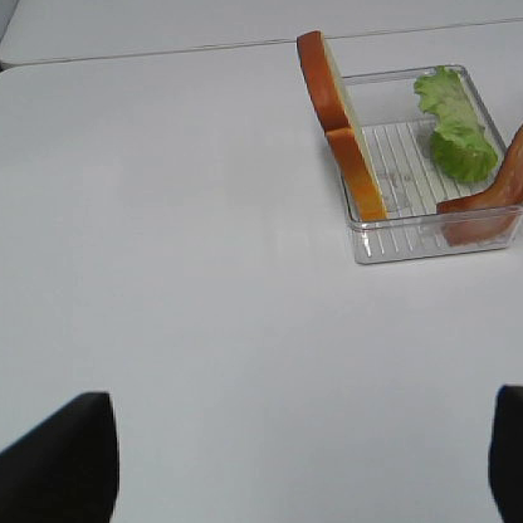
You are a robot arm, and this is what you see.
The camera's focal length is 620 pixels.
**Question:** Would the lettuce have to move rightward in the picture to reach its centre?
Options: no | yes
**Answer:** no

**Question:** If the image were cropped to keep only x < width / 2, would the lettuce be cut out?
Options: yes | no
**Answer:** yes

